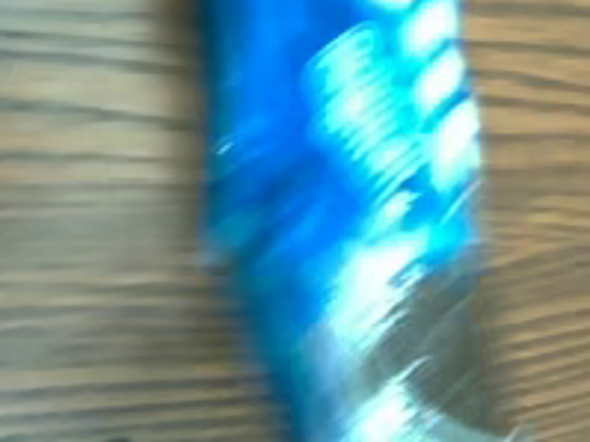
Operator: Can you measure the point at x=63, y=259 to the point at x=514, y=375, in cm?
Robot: About 11.0 cm, straight-line.
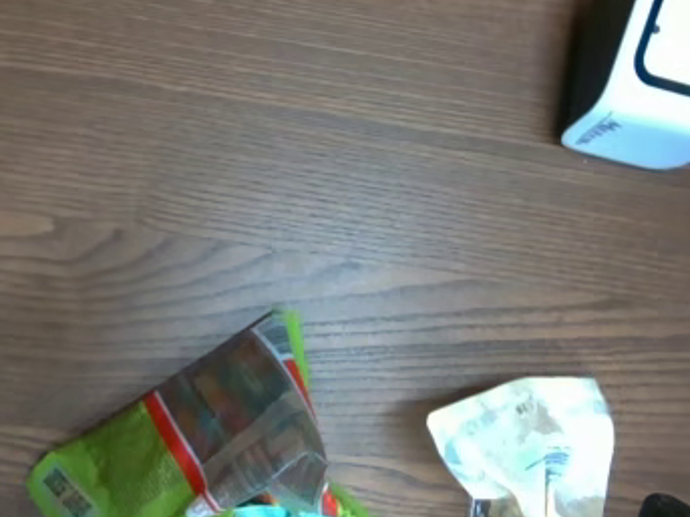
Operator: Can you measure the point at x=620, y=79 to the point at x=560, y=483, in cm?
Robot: About 23.8 cm, straight-line.
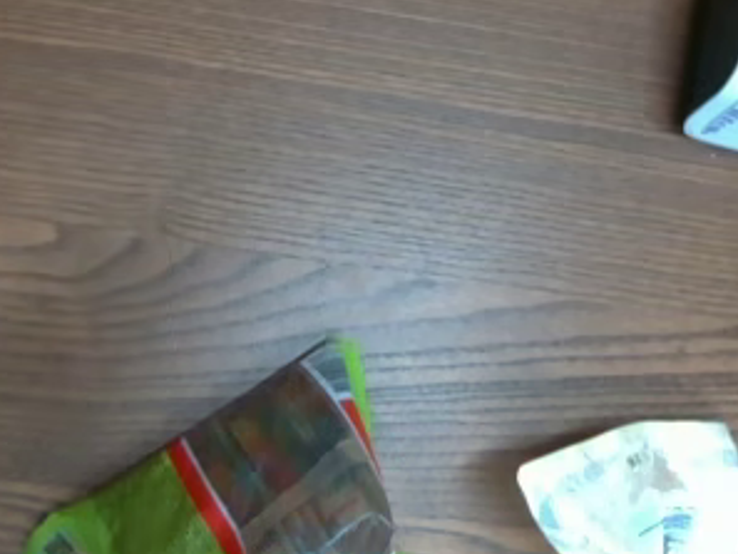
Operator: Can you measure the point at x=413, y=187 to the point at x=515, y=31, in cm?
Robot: About 10.2 cm, straight-line.
